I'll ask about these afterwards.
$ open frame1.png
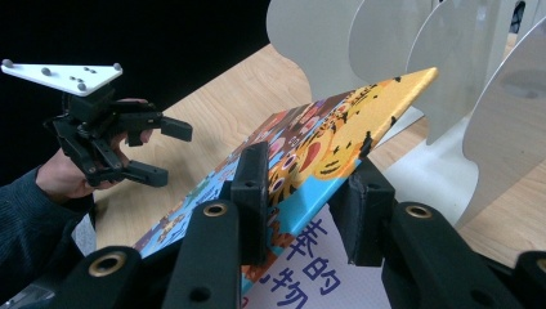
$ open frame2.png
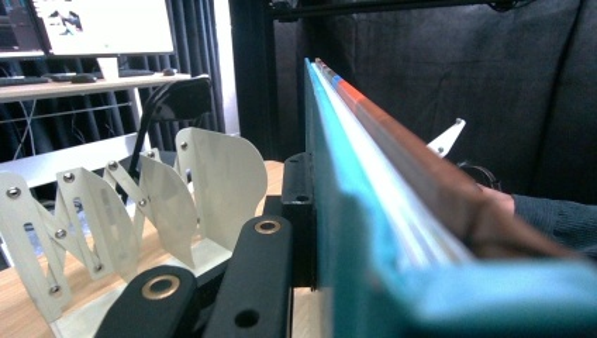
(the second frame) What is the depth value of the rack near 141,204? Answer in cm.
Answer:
37.4 cm
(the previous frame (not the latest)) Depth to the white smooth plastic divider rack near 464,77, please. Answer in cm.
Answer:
24.2 cm
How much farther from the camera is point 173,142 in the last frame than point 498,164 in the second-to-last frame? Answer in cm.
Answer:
213.2 cm
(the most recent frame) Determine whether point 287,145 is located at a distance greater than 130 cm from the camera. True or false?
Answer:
true
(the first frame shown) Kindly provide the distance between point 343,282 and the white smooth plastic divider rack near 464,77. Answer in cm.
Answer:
20.3 cm
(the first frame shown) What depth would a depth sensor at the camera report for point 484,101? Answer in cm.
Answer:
12.3 cm
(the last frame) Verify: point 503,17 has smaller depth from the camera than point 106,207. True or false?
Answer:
false
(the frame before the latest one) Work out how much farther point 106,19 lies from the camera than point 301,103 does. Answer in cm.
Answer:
35.9 cm
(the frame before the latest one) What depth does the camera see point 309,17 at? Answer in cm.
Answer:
29.5 cm
